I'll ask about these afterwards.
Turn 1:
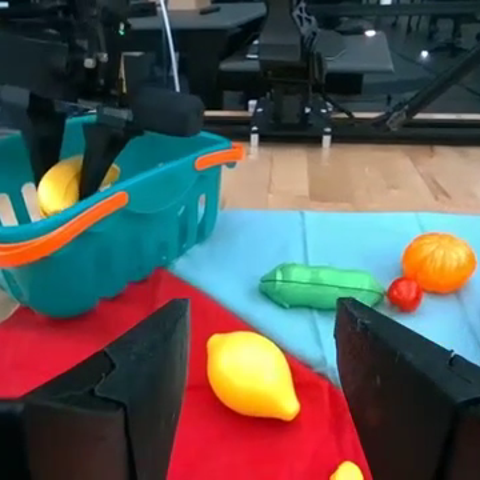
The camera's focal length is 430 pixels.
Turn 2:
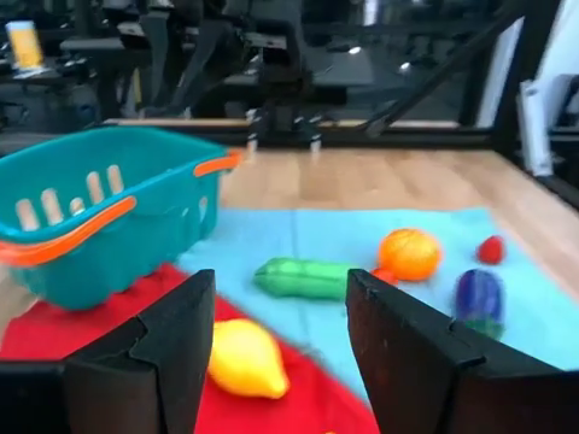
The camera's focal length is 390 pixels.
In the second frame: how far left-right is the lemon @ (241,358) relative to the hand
left: 14 mm
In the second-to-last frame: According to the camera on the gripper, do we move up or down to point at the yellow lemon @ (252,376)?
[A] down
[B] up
[A] down
